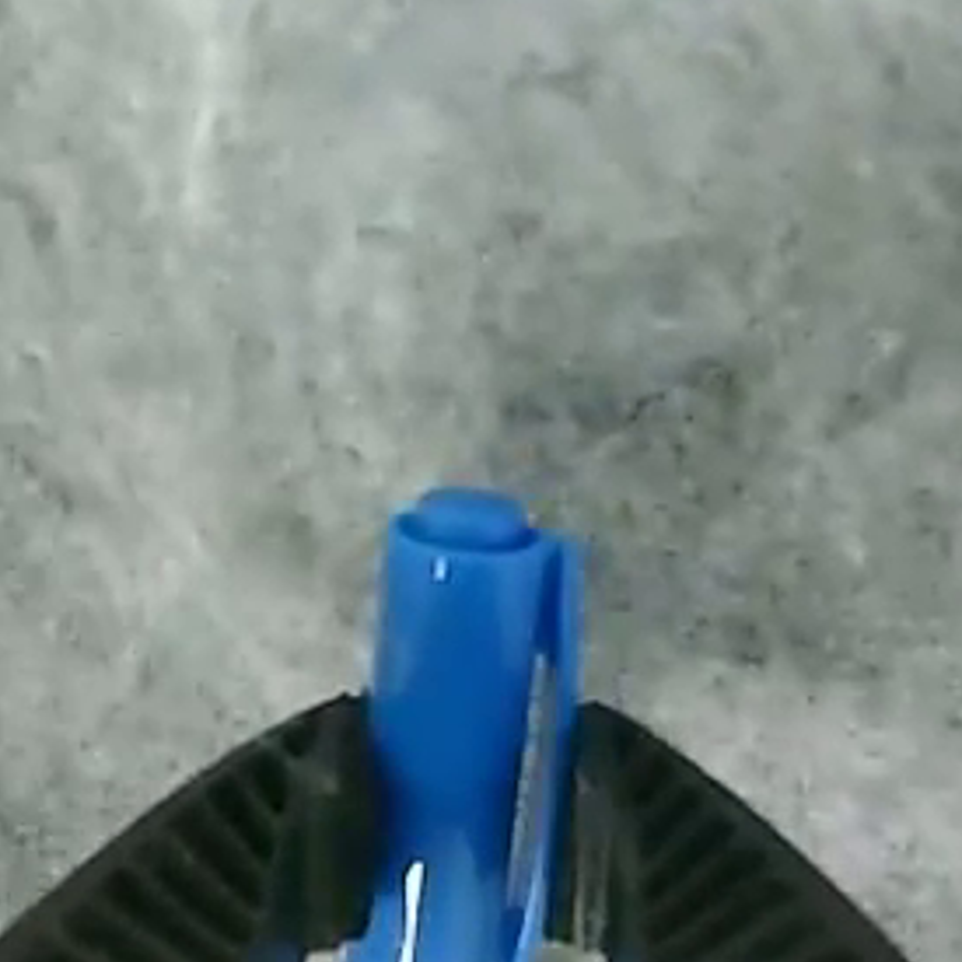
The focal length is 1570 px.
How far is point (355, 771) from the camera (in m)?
0.118
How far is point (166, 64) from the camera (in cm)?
12.3
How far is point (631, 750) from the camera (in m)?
0.120
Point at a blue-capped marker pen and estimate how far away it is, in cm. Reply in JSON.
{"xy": [477, 589], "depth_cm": 11.4}
